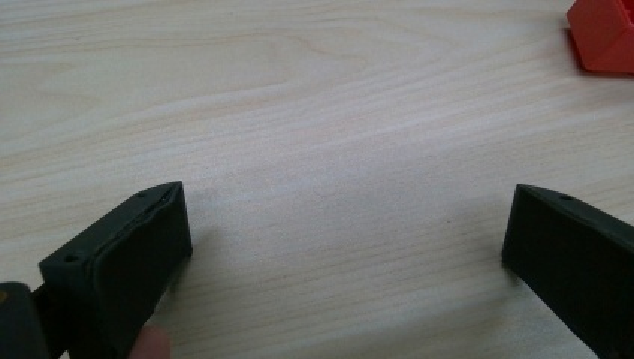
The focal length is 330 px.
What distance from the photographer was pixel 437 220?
0.10 metres

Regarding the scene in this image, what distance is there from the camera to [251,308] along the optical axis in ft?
0.30

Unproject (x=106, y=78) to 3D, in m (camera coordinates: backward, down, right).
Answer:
(-0.129, -0.040, -0.084)

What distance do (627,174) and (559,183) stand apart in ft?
0.08

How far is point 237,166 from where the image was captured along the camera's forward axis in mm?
111

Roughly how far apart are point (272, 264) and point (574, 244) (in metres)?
0.07

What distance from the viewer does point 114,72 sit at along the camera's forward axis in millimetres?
130

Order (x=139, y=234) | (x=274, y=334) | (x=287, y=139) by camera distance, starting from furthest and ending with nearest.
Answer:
(x=287, y=139)
(x=274, y=334)
(x=139, y=234)

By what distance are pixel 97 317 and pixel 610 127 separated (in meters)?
0.16

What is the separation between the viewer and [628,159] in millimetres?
110

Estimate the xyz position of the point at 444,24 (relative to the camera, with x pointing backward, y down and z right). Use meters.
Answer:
(-0.140, -0.067, 0.056)

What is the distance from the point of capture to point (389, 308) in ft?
0.30

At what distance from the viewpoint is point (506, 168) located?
11.0cm

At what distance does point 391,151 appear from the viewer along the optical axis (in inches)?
4.44

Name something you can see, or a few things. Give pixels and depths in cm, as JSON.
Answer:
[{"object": "red brick", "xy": [603, 35], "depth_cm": 11.7}]

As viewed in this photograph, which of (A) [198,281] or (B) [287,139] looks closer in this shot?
(A) [198,281]

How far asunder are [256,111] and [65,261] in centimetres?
8.0

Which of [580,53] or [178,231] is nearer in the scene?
[178,231]
